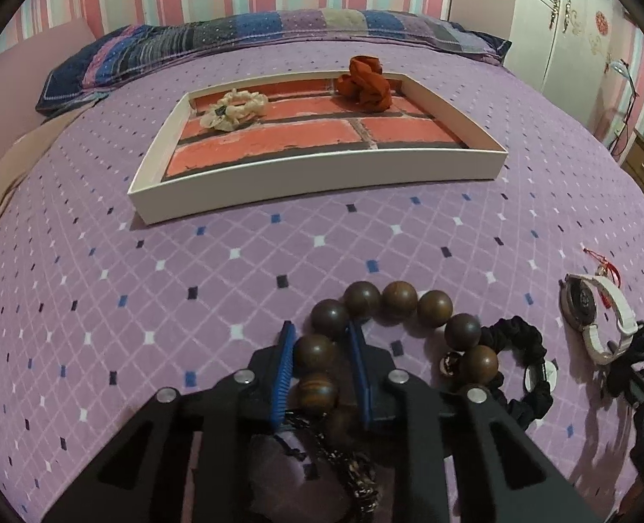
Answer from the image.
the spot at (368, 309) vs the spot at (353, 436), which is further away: The spot at (368, 309).
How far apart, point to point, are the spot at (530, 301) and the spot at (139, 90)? 34 in.
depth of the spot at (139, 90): 18 in.
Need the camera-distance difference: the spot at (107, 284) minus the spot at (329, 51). -16 in.
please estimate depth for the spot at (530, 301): 5 in.
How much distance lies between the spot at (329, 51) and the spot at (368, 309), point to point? 29 in.
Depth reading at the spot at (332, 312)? 5 in.
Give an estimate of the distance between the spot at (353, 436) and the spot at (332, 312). 2 in.
